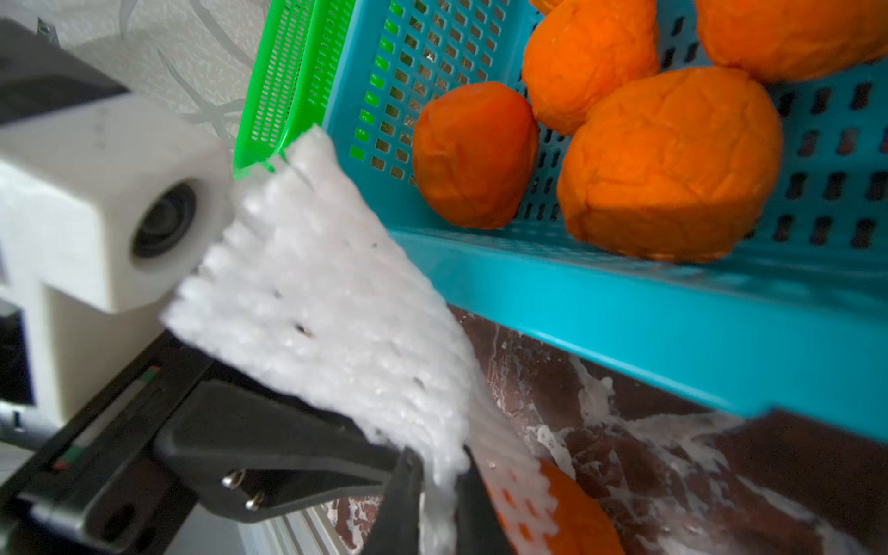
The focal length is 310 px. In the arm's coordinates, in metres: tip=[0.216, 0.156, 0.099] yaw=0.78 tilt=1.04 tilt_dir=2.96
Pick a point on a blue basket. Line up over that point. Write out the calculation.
Blue basket: at (756, 332)
Where the gripper would land: (563, 432)
Error right in the picture ≈ 0.076 m
Error up in the picture ≈ 0.025 m
Picture right, in the arm's axes = (cos(yaw), sin(yaw)) = (cos(0.78), sin(0.78)) = (0.711, 0.703)
Picture up, in the arm's axes = (-sin(yaw), cos(yaw)) = (-0.703, 0.711)
Move = error right · picture right + error up · picture up = 0.076 · (0.711, 0.703) + 0.025 · (-0.703, 0.711) = (0.036, 0.071) m
New position = tip + move = (0.216, 0.156) + (0.036, 0.071) = (0.252, 0.227) m
Distance to move = √(0.036² + 0.071²) = 0.080 m
Lined up before the move (within 0.02 m)? 0.080 ≥ 0.02, so no
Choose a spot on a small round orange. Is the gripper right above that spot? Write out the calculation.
Small round orange: at (476, 133)
Where the gripper would land: (563, 432)
Error right in the picture ≈ 0.002 m
Error up in the picture ≈ 0.127 m
Picture right, in the arm's axes = (cos(yaw), sin(yaw)) = (cos(0.78), sin(0.78)) = (0.711, 0.703)
Picture up, in the arm's axes = (-sin(yaw), cos(yaw)) = (-0.703, 0.711)
Move = error right · picture right + error up · picture up = 0.002 · (0.711, 0.703) + 0.127 · (-0.703, 0.711) = (-0.088, 0.092) m
New position = tip + move = (0.216, 0.156) + (-0.088, 0.092) = (0.128, 0.248) m
Distance to move = √((-0.088)² + 0.092²) = 0.127 m
Lined up (within 0.02 m)? 0.127 ≥ 0.02, so no
